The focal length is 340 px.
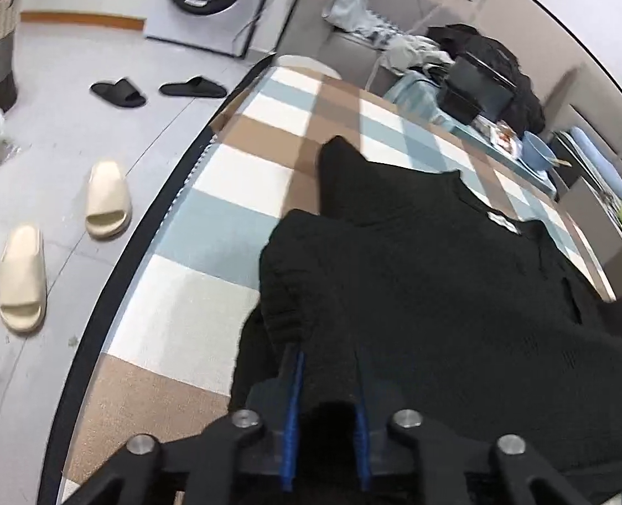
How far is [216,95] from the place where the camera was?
1.573m

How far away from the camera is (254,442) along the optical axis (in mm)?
71

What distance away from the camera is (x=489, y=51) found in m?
1.774

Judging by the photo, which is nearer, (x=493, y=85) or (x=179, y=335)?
(x=179, y=335)

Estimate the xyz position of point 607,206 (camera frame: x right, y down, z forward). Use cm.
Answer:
(120.4, -20.7, 99.1)

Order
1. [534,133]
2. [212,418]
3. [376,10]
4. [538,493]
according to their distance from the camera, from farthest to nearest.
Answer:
[376,10], [534,133], [212,418], [538,493]

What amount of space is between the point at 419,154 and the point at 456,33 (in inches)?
81.90

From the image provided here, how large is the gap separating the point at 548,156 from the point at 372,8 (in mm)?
1744

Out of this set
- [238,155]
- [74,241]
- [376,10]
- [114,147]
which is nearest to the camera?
[238,155]

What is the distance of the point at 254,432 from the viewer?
0.235 ft

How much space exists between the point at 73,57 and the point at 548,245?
7.716ft

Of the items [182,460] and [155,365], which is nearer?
[182,460]

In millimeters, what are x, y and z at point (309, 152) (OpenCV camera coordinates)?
(-2, -112, 373)

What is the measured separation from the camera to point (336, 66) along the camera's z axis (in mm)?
1744

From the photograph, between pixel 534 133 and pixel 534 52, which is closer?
pixel 534 133

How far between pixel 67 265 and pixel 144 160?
52.6 centimetres

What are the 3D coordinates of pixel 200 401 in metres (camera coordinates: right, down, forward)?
(-0.061, 0.081, 0.167)

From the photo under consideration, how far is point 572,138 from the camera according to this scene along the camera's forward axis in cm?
254.3

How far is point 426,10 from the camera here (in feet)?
6.869

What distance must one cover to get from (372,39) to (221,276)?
1.938 meters

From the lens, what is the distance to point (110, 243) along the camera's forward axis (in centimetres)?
83.9

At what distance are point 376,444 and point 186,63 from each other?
7.155 feet

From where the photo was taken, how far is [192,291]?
0.693ft
